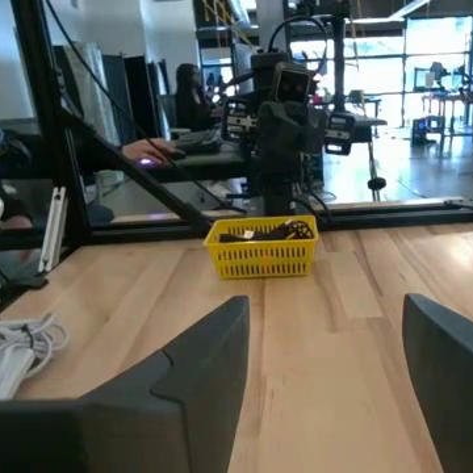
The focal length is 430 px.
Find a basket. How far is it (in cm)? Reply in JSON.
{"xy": [245, 260], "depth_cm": 57.5}
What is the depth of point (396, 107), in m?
5.107
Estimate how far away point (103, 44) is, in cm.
485.8
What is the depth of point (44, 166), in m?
0.736
